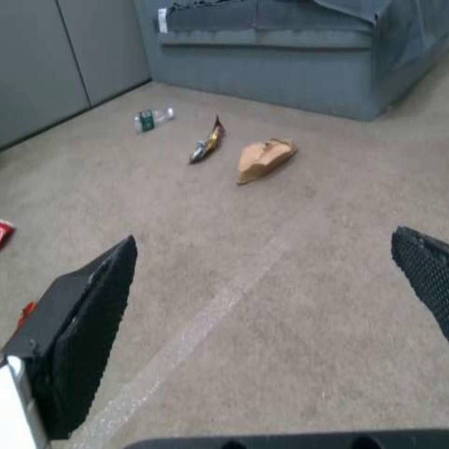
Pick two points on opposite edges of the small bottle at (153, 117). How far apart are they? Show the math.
Real size ≈ 16.1 cm
Edge pixels: (135, 124), (173, 111)
Apparent size = √((173 − 135)² + (124 − 111)²) = 40 px
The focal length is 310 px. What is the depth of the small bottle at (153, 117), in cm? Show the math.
Depth = focal length × real size / apparent size = 310 × 16.1 / 40 = 124.8 cm
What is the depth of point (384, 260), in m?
0.554
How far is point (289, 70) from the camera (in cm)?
107.1
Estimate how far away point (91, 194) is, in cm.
94.2
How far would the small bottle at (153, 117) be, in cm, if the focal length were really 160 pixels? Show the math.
Depth = focal length × real size / apparent size = 160 × 16.1 / 40 = 64.4 cm
